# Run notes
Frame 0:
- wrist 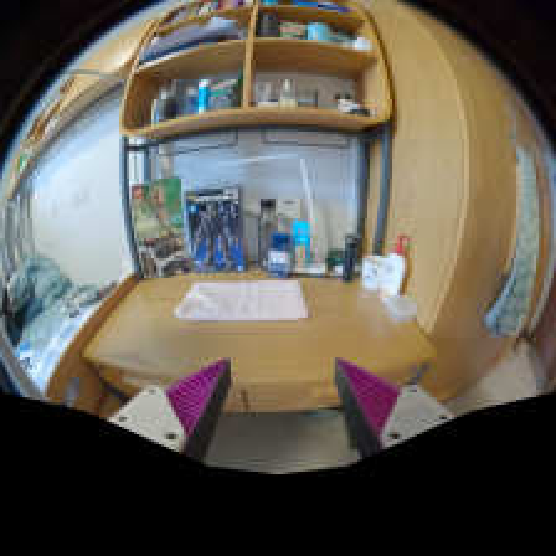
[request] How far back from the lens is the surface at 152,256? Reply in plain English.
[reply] It's 717 mm away.
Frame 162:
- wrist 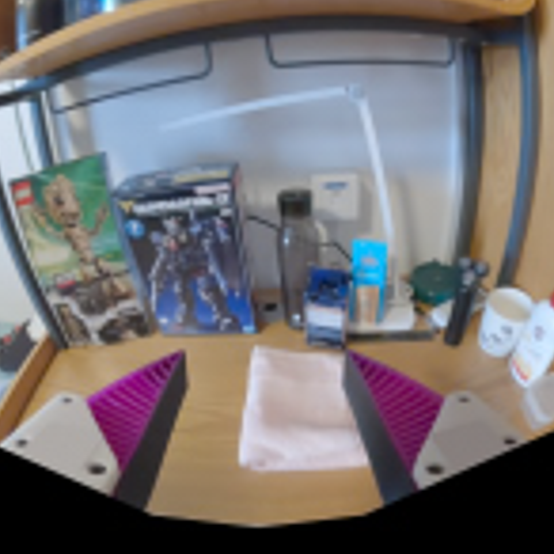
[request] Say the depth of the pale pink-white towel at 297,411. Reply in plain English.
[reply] About 426 mm.
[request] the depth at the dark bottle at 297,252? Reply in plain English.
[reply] 537 mm or so.
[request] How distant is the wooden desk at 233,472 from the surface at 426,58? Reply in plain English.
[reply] Somewhere around 765 mm.
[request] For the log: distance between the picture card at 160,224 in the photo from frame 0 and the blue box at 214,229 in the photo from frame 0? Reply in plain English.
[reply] ~212 mm
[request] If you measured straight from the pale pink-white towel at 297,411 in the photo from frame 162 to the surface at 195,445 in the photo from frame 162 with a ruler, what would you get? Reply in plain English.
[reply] Straight line: 157 mm.
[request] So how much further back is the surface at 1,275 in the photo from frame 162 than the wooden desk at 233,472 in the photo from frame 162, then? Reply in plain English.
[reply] 398 mm behind.
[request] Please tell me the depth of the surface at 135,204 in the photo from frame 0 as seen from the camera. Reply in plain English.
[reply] Roughly 624 mm from the viewpoint.
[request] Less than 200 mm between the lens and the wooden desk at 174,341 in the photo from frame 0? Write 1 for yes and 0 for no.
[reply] 0
